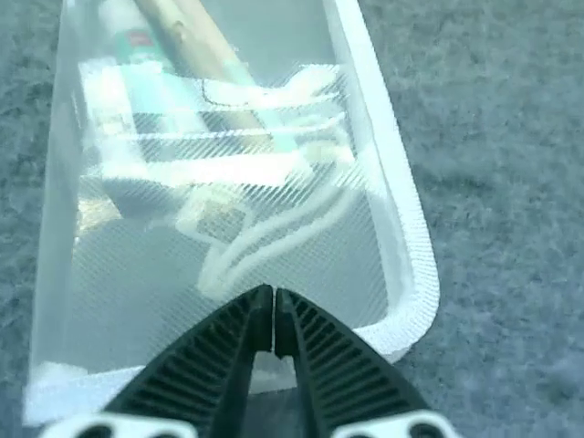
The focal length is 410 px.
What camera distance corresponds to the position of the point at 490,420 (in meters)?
0.146

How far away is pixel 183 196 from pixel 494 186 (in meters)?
0.127

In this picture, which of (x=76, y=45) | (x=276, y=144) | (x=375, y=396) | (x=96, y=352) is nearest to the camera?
(x=375, y=396)

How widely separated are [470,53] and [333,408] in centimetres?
17.8

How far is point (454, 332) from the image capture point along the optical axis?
6.11 inches

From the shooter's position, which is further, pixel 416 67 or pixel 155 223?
pixel 416 67

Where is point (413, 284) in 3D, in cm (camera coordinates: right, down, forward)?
(3.7, 2.1, 13.6)

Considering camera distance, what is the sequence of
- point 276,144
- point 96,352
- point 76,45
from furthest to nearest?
point 76,45 > point 276,144 > point 96,352

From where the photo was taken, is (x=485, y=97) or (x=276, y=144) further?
(x=485, y=97)

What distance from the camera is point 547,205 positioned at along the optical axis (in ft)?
0.563

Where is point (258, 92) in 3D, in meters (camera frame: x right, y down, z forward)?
(-0.018, -0.052, 0.169)

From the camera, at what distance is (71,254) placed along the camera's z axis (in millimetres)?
148

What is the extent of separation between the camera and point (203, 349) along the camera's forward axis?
3.91 inches

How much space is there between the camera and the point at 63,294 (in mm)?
144

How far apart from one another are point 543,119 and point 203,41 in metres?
0.154

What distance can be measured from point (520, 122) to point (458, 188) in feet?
0.148

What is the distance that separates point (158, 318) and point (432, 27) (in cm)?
17.9

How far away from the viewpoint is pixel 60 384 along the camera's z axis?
5.24 inches

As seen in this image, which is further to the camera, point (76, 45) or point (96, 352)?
point (76, 45)

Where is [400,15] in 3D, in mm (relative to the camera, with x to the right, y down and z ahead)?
(47, -99, 202)

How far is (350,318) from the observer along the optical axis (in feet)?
0.469

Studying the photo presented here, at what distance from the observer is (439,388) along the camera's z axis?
0.149 meters

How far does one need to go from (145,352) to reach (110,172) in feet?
0.224
